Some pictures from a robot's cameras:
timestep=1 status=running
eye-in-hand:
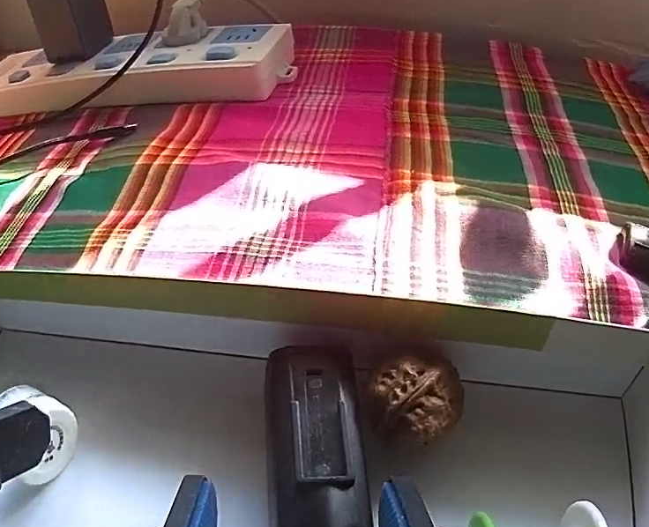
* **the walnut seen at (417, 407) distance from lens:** 0.137 m
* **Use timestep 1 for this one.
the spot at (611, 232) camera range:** 0.223 m
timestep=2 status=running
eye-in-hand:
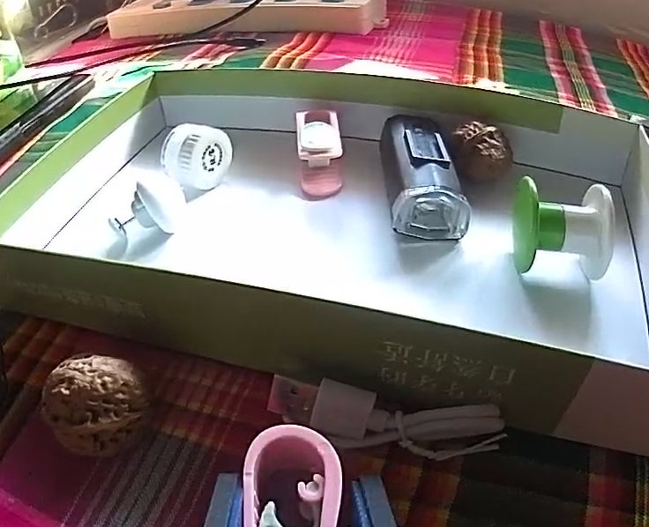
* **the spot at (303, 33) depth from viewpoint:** 0.407 m
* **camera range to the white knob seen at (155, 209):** 0.195 m
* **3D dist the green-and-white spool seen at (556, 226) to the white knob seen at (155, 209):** 0.141 m
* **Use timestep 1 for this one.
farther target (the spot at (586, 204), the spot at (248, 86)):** the spot at (248, 86)
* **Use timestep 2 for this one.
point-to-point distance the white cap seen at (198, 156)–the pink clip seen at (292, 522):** 0.157 m
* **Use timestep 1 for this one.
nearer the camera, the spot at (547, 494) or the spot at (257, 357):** the spot at (547, 494)
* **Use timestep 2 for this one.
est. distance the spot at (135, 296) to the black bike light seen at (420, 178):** 0.107 m
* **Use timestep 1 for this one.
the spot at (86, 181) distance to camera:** 0.267 m
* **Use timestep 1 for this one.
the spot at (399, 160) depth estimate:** 0.262 m
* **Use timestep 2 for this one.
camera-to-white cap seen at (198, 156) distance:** 0.219 m
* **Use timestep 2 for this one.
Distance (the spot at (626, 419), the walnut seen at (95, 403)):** 0.136 m
